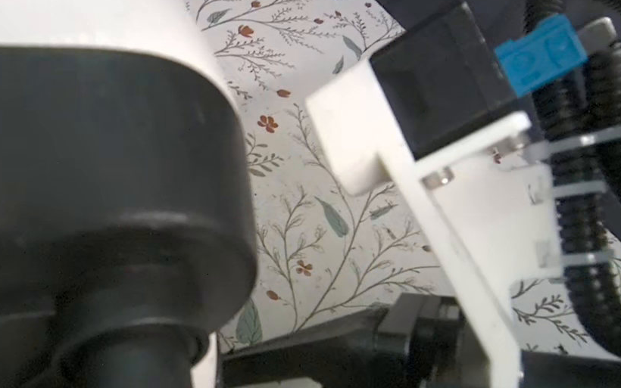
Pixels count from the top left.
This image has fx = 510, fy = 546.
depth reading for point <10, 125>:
2.5 in
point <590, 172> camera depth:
6.3 in
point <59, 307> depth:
2.7 in
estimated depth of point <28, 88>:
2.7 in
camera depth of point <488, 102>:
5.8 in
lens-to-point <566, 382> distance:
6.0 in
